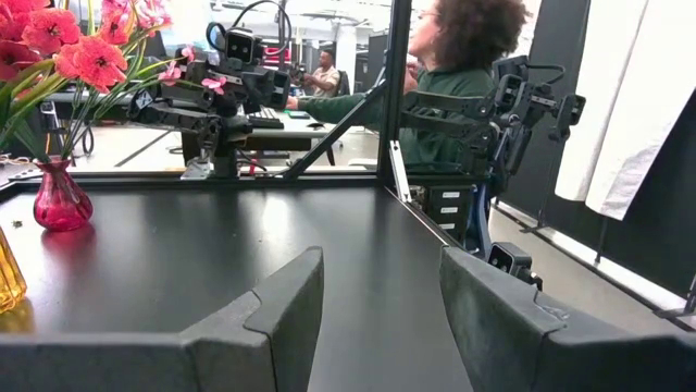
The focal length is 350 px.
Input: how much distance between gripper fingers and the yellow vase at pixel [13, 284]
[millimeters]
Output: 419 mm
